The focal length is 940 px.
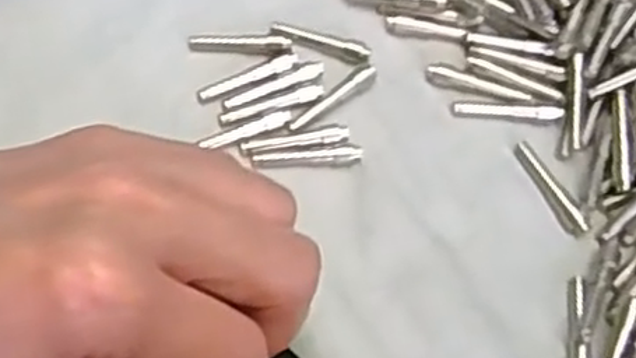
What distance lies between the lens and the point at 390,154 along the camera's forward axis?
0.256 meters

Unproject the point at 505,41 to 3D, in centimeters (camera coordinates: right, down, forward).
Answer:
(5.3, -3.9, 27.0)

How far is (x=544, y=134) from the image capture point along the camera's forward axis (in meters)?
0.262

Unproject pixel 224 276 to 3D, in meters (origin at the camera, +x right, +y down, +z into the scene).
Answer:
(-0.019, 0.020, 0.190)

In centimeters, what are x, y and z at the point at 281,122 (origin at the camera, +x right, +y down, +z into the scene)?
(-1.0, -1.6, 25.9)

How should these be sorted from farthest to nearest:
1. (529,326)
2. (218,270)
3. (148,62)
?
(148,62)
(529,326)
(218,270)

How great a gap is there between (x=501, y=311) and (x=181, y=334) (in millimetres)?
99

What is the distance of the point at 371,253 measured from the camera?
0.248 metres

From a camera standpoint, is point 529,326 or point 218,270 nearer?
point 218,270

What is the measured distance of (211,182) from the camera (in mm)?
195

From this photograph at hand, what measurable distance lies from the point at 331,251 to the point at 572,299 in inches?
2.43

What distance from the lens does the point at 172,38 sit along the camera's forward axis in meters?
0.269

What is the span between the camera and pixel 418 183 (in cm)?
25.4

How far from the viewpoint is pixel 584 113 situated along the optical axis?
0.261 m

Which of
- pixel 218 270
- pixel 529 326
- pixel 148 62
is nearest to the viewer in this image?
pixel 218 270

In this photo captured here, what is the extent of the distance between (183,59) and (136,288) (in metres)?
0.113

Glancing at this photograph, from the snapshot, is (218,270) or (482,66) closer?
(218,270)

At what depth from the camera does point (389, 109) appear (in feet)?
0.862

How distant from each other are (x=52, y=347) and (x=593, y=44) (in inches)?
6.58

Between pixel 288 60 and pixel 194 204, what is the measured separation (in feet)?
0.287

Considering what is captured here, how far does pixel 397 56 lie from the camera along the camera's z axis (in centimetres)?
27.0

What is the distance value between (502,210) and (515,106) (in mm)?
31
